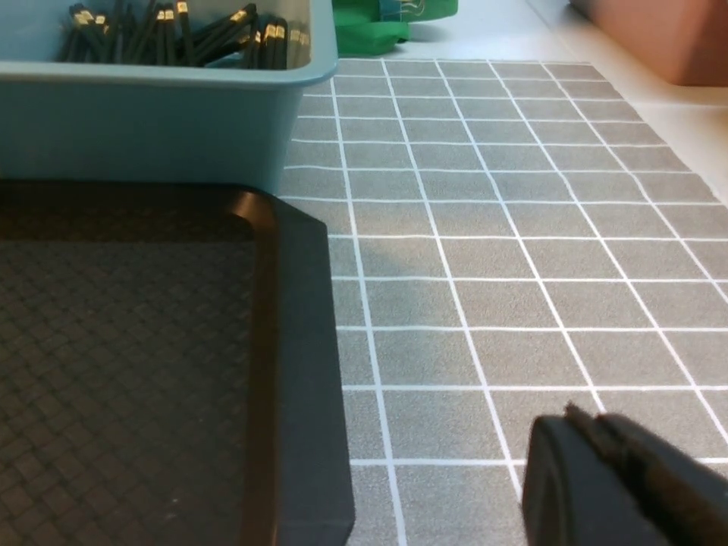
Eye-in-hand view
Relative to the spot at (265,111), the spot at (249,63) is further back by 17cm.
Along the camera's viewing axis, the spot at (296,196) is 44cm out.
From the viewpoint of this photo, the spot at (617,388) is 33cm away.
In this photo, of the spot at (409,493) and the spot at (221,280), the one closer to the camera is the spot at (409,493).
The spot at (617,388) and the spot at (43,343) sit about 27cm from each other.
The spot at (43,343) sits 31cm from the camera.
